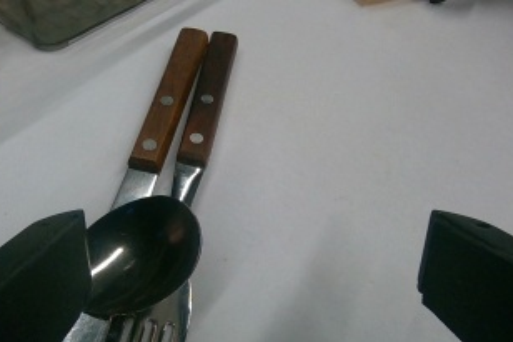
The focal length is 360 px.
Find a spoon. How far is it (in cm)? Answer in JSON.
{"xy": [144, 237], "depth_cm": 11.1}
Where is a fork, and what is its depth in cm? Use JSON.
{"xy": [147, 336], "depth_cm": 11.0}
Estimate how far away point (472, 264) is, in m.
0.072
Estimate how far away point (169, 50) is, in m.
0.207
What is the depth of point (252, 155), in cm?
16.8
